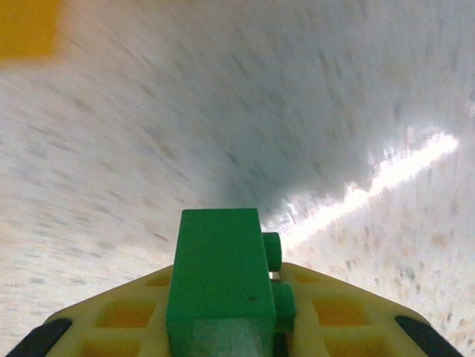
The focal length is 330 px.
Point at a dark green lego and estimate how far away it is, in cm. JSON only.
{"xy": [227, 310], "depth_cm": 6.1}
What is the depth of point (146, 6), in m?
0.10
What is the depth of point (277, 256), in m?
0.09
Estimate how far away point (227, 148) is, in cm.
11.5
